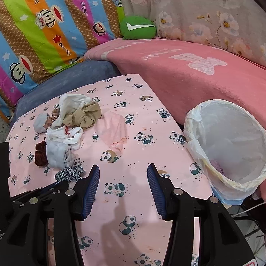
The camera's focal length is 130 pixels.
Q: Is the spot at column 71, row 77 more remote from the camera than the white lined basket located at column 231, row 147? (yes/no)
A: Yes
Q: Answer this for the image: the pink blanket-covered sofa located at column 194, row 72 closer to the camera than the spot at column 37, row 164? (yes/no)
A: No
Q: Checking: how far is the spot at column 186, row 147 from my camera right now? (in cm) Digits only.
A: 22.5
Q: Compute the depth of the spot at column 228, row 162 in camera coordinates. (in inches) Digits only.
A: 13.3
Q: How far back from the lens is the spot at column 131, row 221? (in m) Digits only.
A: 0.155
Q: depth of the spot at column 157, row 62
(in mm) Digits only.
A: 451
